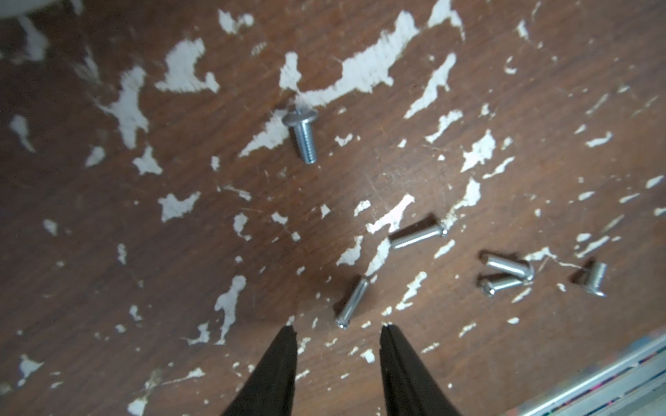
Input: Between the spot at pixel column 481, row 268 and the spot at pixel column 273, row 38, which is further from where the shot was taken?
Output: spot at pixel column 481, row 268
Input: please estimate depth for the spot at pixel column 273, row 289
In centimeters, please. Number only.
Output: 9.7
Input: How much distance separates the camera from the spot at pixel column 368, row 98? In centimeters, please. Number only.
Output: 7.9
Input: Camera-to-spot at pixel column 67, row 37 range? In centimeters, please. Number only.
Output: 6.2
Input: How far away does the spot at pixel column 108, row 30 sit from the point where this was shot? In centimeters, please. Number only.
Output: 6.3
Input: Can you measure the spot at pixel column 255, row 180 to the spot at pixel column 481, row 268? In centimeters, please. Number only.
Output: 10.9
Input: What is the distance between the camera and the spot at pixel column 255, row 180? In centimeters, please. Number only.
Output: 8.2
